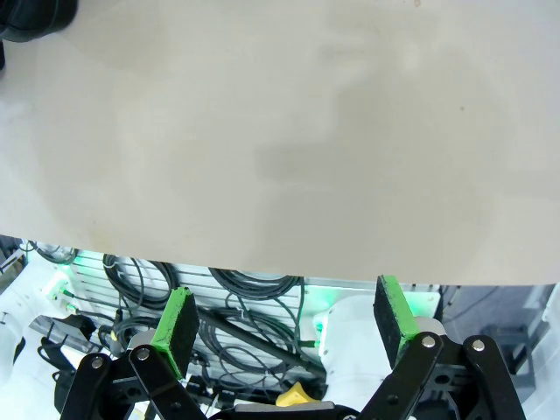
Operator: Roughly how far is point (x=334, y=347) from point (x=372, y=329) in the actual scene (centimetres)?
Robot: 6.6 cm
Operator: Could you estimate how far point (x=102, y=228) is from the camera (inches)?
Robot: 14.6 in
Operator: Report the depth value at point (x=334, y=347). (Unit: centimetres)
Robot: 46.1 cm
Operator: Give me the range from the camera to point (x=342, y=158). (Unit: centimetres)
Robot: 25.6 cm
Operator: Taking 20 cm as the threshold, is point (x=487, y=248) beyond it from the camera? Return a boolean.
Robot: True
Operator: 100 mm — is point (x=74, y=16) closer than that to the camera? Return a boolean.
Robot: False
